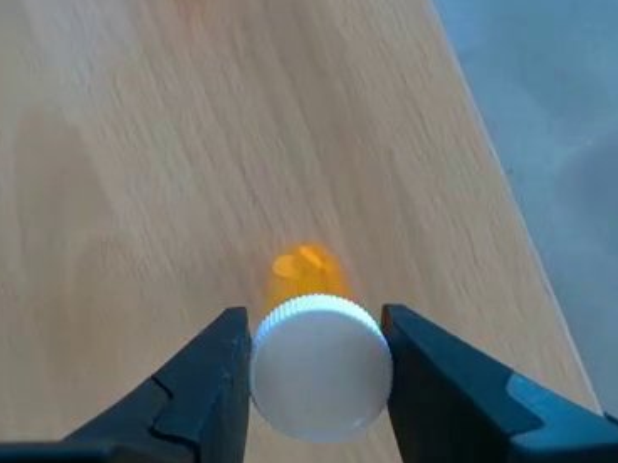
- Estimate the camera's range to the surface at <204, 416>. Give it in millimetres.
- 62 mm.
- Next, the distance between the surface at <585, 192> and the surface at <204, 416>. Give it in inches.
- 53.4 in.
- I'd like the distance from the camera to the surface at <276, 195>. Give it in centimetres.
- 16.4 cm.
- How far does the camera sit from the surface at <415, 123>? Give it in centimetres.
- 17.1 cm.
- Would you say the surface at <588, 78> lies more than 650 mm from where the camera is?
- Yes.
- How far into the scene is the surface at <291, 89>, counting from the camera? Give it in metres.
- 0.165 m.
